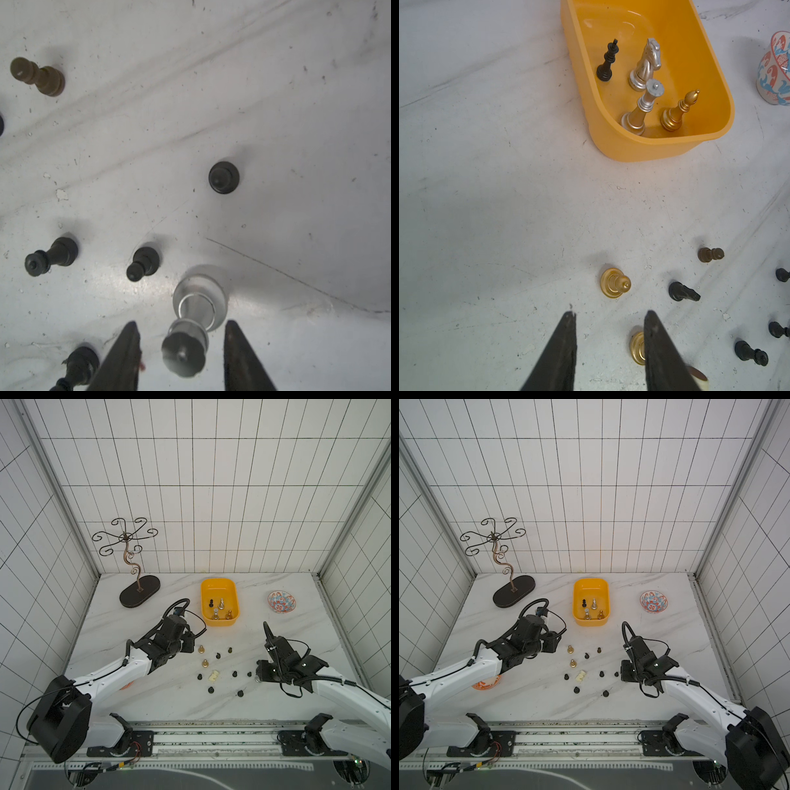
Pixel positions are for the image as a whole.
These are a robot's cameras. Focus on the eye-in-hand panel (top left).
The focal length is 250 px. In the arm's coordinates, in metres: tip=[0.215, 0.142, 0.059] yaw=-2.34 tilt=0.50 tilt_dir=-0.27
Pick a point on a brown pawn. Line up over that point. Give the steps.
Brown pawn: pixel (38, 75)
Going straight down, the gripper lands at: (185, 329)
Error right in the image ≈ -0.089 m
Error up in the image ≈ 0.108 m
Image right, in the arm's axes = (cos(yaw), sin(yaw)) = (cos(-2.34), sin(-2.34)) = (-0.696, -0.718)
Image up, in the arm's axes = (-sin(yaw), cos(yaw)) = (0.718, -0.696)
Move = error right * image right + error up * image up = -0.089 * (-0.696, -0.718) + 0.108 * (0.718, -0.696) = (0.139, -0.011) m
Target = tip + move = (0.215, 0.142) + (0.139, -0.011) = (0.354, 0.131) m
Distance to move = sqrt(0.139^2 + (-0.011)^2) = 0.139 m
Lined up to begin with (within 0.02 m)? 0.139 >= 0.02, so no
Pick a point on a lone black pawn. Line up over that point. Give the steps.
Lone black pawn: pixel (223, 176)
Going straight down, the gripper lands at: (185, 329)
Error right in the image ≈ 0.011 m
Error up in the image ≈ 0.056 m
Image right, in the arm's axes = (cos(yaw), sin(yaw)) = (cos(-2.34), sin(-2.34)) = (-0.696, -0.718)
Image up, in the arm's axes = (-sin(yaw), cos(yaw)) = (0.718, -0.696)
Move = error right * image right + error up * image up = 0.011 * (-0.696, -0.718) + 0.056 * (0.718, -0.696) = (0.033, -0.047) m
Target = tip + move = (0.215, 0.142) + (0.033, -0.047) = (0.248, 0.095) m
Distance to move = sqrt(0.033^2 + (-0.047)^2) = 0.057 m
Lined up to begin with (within 0.02 m)? 0.057 >= 0.02, so no
